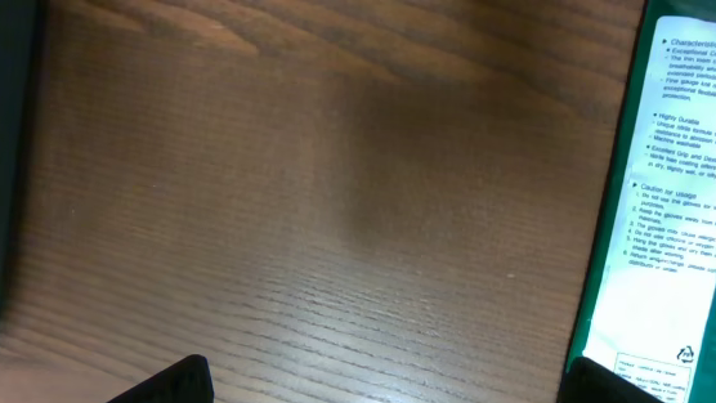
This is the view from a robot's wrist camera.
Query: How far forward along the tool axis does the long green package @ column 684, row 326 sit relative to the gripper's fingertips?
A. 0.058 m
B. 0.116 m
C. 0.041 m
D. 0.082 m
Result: D
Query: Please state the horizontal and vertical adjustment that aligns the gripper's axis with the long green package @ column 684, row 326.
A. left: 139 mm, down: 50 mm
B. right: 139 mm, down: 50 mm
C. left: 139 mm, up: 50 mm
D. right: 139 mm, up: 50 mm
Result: B
